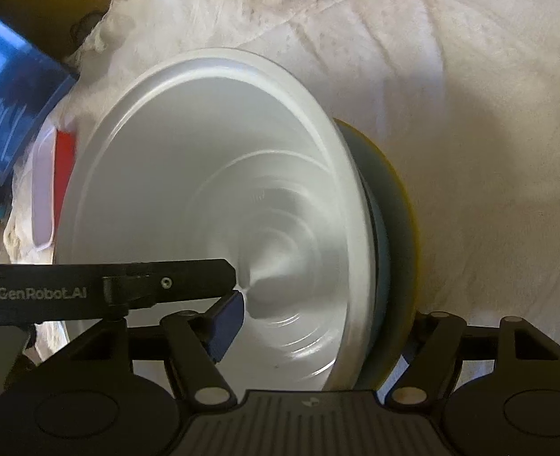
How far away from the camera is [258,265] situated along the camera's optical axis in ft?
0.484

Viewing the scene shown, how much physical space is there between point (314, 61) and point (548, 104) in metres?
0.179

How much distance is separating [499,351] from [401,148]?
150 millimetres

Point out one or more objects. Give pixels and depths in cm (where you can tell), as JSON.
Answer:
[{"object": "red-and-white tray", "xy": [50, 189]}, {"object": "blue plate", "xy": [390, 203]}, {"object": "white bowl", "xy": [217, 184], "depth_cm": 14.3}]

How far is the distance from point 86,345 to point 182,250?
0.088 metres

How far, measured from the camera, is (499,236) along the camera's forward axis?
0.146 m

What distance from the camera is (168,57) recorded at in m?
0.365

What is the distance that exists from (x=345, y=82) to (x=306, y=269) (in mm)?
154

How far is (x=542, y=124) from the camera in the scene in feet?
0.451

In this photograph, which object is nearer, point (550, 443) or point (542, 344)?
point (550, 443)

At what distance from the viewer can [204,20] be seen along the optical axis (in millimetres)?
328

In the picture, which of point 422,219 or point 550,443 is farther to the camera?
point 422,219

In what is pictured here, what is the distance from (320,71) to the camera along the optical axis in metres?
0.238

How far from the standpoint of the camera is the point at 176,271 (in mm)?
123

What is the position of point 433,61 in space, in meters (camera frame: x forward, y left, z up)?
(0.184, -0.100, 0.110)

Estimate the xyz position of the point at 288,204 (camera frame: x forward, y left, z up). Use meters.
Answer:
(0.135, -0.003, 0.009)

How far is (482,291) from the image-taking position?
5.76 inches

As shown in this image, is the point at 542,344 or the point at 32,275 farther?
the point at 32,275
